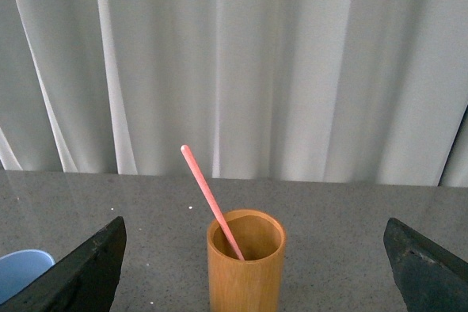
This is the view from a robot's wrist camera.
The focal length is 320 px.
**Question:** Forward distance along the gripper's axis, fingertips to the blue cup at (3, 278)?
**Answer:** 14.4 cm

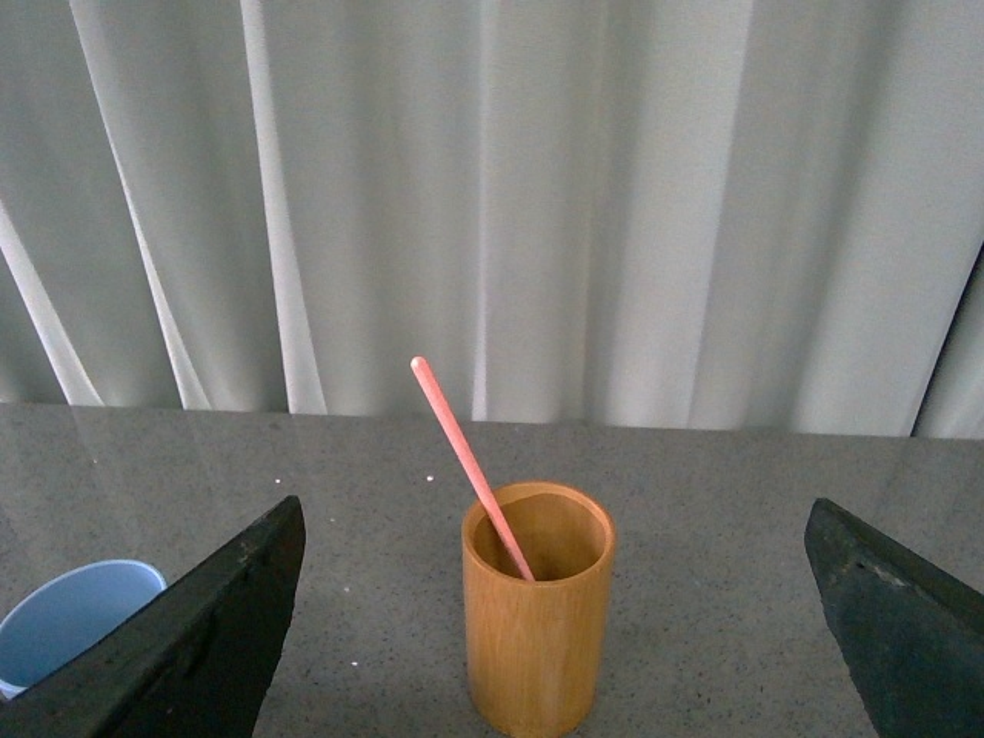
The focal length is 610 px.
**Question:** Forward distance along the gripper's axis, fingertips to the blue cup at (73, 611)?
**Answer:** 14.6 cm

